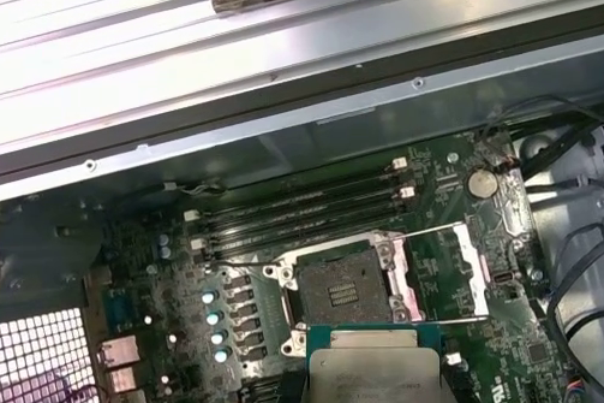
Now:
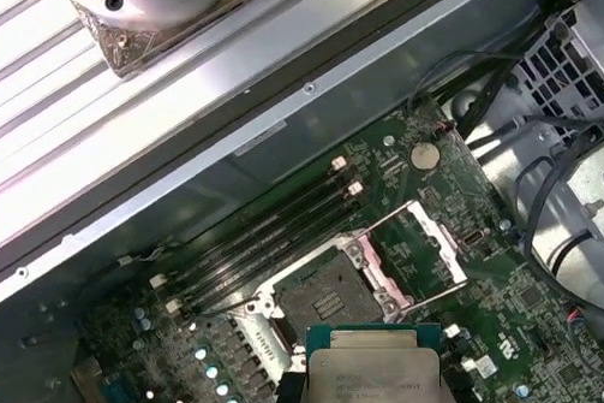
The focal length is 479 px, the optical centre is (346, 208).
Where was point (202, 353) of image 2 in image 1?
[209, 297]
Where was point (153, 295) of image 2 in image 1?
[180, 227]
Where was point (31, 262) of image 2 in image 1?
[101, 159]
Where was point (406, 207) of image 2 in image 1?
[452, 226]
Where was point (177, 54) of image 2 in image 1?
[275, 8]
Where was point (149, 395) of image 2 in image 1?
[147, 320]
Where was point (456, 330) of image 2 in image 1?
[458, 359]
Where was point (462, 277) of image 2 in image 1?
[484, 311]
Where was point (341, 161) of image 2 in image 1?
[402, 162]
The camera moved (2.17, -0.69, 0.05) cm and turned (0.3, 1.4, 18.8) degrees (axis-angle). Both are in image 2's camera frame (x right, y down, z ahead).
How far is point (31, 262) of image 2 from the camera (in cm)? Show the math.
Same point in image 1: (101, 159)
Lens distortion: small
Without the rotation = (101, 159) rotated by (-0.3, -1.4, -18.8) degrees = (84, 245)
Shift in x = 84 - 31 = 53 px
Pixels from centre = 84 - 346 = -262 px
Depth = (focal length * move right - pixels from centre * move ahead) / shift = (479 * 2.17 - (-262) * 0.05) / 53 = (1039.43 - (-13.1)) / 53 = 1052.53 / 53 = 19.9 cm
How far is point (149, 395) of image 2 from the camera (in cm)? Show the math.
Same point in image 1: (147, 320)
Lens distortion: small
Without the rotation = (147, 320) rotated by (-0.3, -1.4, -18.8) degrees = (181, 384)
Shift in x = 181 - 149 = 32 px
Pixels from centre = 181 - 346 = -165 px
Depth = (focal length * move right - pixels from centre * move ahead) / shift = (479 * 2.17 - (-165) * 0.05) / 32 = (1039.43 - (-8.25)) / 32 = 1047.68 / 32 = 32.7 cm
